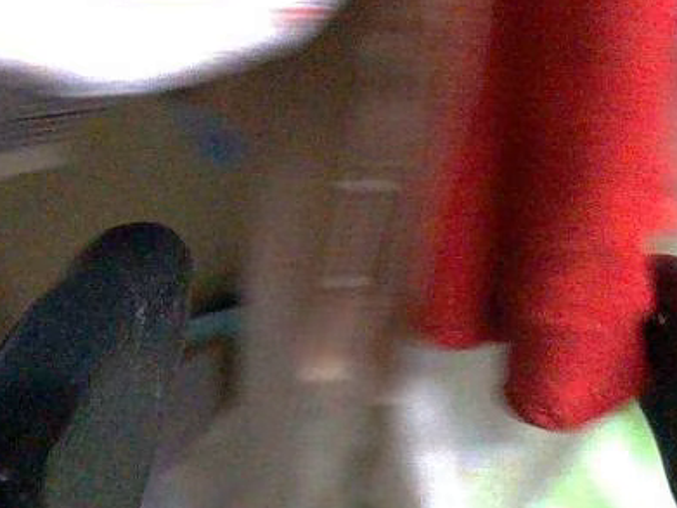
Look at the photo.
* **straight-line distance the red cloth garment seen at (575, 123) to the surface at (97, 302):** 2 in
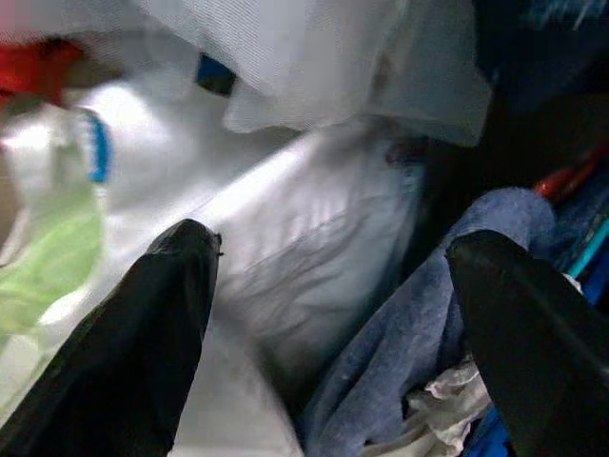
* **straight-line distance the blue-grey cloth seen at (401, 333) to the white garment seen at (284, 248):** 3 in
